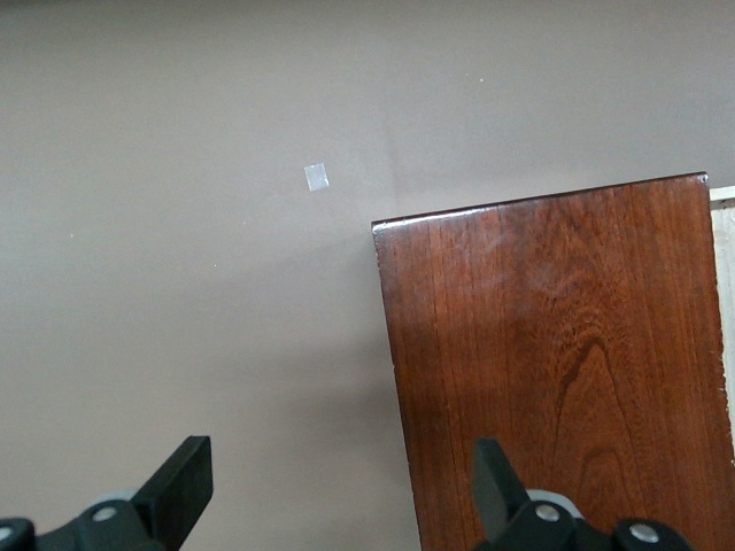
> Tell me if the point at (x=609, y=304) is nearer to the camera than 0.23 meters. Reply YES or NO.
NO.
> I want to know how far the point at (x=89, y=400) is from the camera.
56 centimeters.
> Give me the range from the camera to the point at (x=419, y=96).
53 centimeters.
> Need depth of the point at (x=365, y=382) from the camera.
56 centimeters.
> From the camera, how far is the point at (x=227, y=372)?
56 centimeters.
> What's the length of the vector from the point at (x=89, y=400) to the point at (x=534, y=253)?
56 centimeters.
